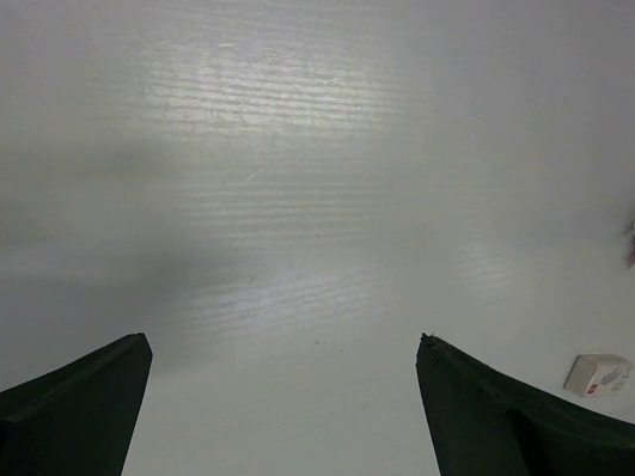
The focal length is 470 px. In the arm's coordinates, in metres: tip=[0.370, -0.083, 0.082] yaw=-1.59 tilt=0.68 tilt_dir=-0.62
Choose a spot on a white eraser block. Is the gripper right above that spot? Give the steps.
White eraser block: pixel (599, 376)
Going straight down, the gripper lands at: (216, 280)
Offset right in the picture ≈ 0.296 m
Offset up in the picture ≈ -0.117 m
Picture right, in the arm's axes = (cos(yaw), sin(yaw)) = (cos(-1.59), sin(-1.59)) = (-0.019, -1.000)
Picture up, in the arm's axes = (-sin(yaw), cos(yaw)) = (1.000, -0.019)
Move = offset right × picture right + offset up × picture up = 0.296 × (-0.019, -1.000) + (-0.117) × (1.000, -0.019) = (-0.123, -0.294) m
Target = tip + move = (0.370, -0.083) + (-0.123, -0.294) = (0.247, -0.377) m
Length of the move = √((-0.123)² + (-0.294)²) = 0.319 m
Lined up (within 0.02 m)? 0.319 ≥ 0.02, so no
